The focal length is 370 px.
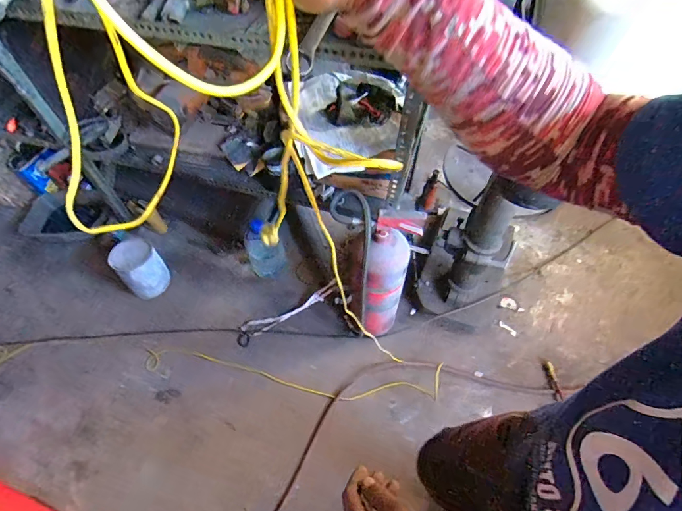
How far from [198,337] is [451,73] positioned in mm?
1523

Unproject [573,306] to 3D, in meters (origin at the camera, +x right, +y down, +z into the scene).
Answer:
(0.945, 0.208, 1.523)

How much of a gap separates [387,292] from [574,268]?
979 mm

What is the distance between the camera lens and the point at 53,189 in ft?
6.070

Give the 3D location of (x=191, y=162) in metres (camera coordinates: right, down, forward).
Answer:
(-0.517, -0.321, 1.298)

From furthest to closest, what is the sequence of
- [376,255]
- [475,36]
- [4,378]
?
[4,378] > [376,255] > [475,36]

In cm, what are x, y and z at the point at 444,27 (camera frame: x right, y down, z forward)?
(6.2, -13.8, 22.6)

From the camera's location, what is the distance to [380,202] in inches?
49.67

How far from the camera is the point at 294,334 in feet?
4.987

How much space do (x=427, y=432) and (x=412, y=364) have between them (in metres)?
0.237

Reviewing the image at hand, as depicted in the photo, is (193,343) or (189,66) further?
(193,343)

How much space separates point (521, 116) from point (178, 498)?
55.86 inches

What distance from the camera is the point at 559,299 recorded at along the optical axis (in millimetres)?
1533

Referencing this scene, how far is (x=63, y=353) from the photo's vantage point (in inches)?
60.64

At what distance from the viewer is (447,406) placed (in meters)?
1.348

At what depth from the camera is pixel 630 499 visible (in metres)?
0.243

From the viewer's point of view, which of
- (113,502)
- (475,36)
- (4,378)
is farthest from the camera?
(4,378)

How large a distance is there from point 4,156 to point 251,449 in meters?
1.836

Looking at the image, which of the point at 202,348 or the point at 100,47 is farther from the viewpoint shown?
the point at 202,348

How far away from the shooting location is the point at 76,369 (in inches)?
59.27

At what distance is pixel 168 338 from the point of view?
1.544m

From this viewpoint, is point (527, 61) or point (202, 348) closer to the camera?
point (527, 61)

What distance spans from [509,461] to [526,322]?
1.085 m
